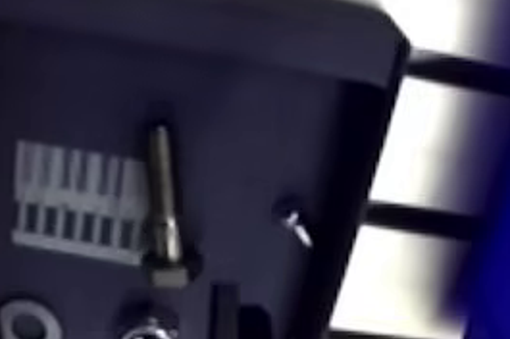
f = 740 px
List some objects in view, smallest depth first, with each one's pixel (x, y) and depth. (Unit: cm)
metal bolt: [166, 243]; 21.3 cm
metal bolt: [287, 212]; 21.8 cm

